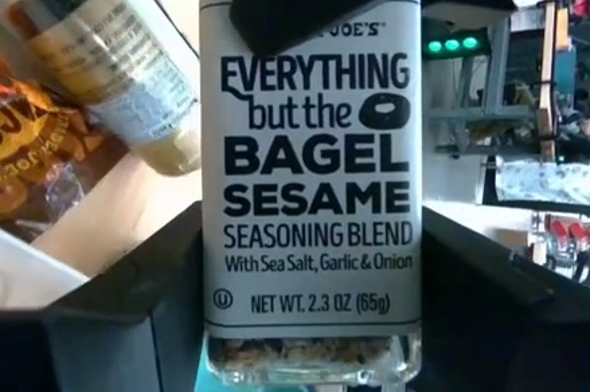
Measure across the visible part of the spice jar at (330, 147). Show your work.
True span ≈ 4.0 cm
Edges: (203, 147), (419, 147)
Span in the image = 419 - 203 = 216 px
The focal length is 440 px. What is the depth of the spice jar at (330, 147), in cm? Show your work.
Depth = focal length · true span / span in the image = 440 · 4.0 / 216 = 8.1 cm
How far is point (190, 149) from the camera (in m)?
0.211
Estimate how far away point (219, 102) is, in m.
0.081
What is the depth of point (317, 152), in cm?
8.1
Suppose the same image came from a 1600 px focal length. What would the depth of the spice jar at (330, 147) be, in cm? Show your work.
Depth = focal length · true span / span in the image = 1600 · 4.0 / 216 = 29.6 cm
